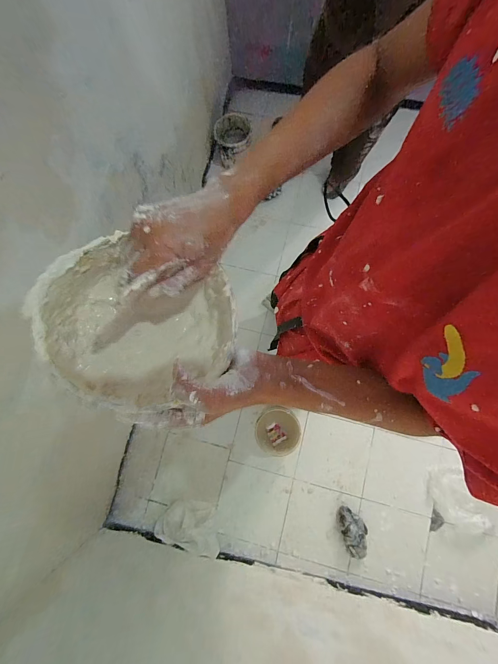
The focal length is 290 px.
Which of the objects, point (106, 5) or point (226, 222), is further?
point (106, 5)

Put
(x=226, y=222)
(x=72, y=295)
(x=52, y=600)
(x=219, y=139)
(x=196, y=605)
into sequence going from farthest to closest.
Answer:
1. (x=219, y=139)
2. (x=196, y=605)
3. (x=52, y=600)
4. (x=72, y=295)
5. (x=226, y=222)

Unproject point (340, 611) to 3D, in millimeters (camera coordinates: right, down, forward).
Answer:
(329, 1007, 1032)

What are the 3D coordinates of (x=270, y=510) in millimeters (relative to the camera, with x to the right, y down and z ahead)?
(95, 800, 1283)

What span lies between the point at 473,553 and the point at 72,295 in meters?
1.800

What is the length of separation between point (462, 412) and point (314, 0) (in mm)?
2006

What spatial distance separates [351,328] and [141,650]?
44.13 inches

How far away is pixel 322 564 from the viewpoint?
4.029 ft

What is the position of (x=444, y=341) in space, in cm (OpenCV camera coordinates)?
(13.4, 0.7, 19.6)

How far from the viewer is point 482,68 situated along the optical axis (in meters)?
0.168

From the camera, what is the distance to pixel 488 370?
6.98 inches

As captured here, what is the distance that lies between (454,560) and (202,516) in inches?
43.78

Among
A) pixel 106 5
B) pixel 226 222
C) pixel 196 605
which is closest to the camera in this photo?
pixel 226 222

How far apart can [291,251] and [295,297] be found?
105.9 centimetres

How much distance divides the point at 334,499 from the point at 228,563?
522mm

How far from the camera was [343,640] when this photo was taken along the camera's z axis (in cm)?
92.1

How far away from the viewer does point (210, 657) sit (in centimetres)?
82.8

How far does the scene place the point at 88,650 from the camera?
30.66 inches

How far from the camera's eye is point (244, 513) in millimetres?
1268

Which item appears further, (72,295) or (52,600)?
(52,600)

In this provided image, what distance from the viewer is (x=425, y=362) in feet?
0.720

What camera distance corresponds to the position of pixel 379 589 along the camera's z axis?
1.195m

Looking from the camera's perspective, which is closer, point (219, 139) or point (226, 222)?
point (226, 222)
